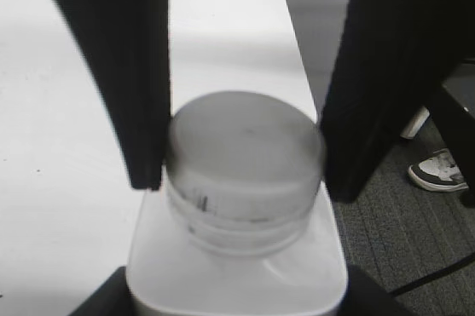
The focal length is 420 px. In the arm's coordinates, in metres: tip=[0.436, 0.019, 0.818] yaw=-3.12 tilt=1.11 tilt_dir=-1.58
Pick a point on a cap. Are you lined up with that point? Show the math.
Cap: at (246, 151)
Where the gripper would land if it went straight down: (238, 299)
Error right in the picture ≈ -0.002 m
Error up in the picture ≈ 0.013 m
Picture right, in the arm's axes = (cos(yaw), sin(yaw)) = (cos(-3.12), sin(-3.12)) = (-1.000, -0.022)
Picture up, in the arm's axes = (-sin(yaw), cos(yaw)) = (0.022, -1.000)
Move = error right × picture right + error up × picture up = -0.002 × (-1.000, -0.022) + 0.013 × (0.022, -1.000) = (0.002, -0.013) m
Goal = tip + move = (0.436, 0.019) + (0.002, -0.013) = (0.438, 0.006) m
Distance to move = √(0.002² + (-0.013)²) = 0.013 m
Lined up (within 0.02 m)? 0.013 < 0.02, so yes
